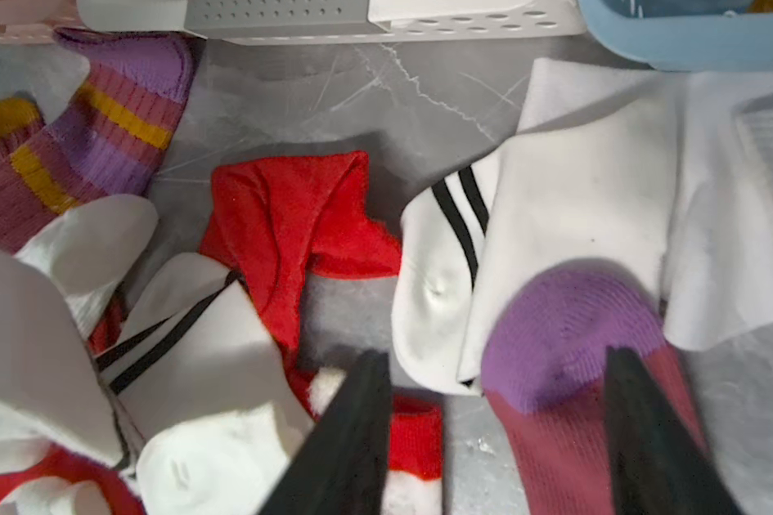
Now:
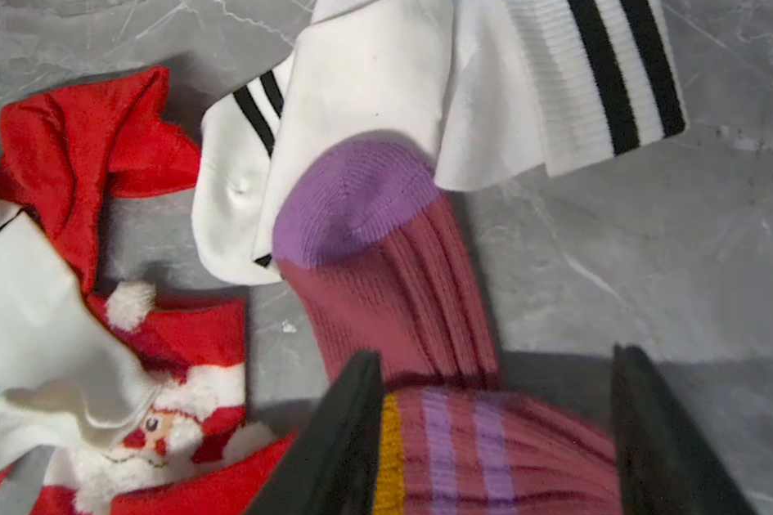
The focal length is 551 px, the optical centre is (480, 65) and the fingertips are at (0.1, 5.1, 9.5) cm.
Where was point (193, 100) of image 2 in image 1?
[389, 186]
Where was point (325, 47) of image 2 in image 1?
[539, 162]
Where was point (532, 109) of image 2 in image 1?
out of view
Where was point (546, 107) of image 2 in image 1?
out of view
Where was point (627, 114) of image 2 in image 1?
out of view
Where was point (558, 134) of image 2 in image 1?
out of view
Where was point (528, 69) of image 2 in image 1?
out of view
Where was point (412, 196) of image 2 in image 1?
[634, 340]
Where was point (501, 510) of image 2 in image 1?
out of view
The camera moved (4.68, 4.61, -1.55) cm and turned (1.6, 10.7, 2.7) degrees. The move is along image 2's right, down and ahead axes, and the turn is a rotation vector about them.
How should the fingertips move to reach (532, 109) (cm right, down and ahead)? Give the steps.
In image 1: out of view, so can't triangulate
Estimated depth ~ 20.2 cm
Right of the camera = (x - centre x) * depth / focal length = (532 - 480) * 20.2 / 551 = 1.9 cm
Down from the camera = (y - centre y) * depth / focal length = (109 - 65) * 20.2 / 551 = 1.6 cm
From the fingertips = (right, down, depth) - fingertips = (1.9, 1.6, 20.2) - (0.1, 5.1, 9.5) = (1.8, -3.5, 10.7) cm
Would the fingertips close on that exact spot? no
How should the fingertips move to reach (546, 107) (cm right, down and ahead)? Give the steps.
In image 1: out of view, so can't triangulate
Estimated depth ~ 20.0 cm
Right of the camera = (x - centre x) * depth / focal length = (546 - 480) * 20.0 / 551 = 2.4 cm
Down from the camera = (y - centre y) * depth / focal length = (107 - 65) * 20.0 / 551 = 1.5 cm
From the fingertips = (right, down, depth) - fingertips = (2.4, 1.5, 20.0) - (0.1, 5.1, 9.5) = (2.3, -3.6, 10.5) cm
Would the fingertips close on that exact spot? no
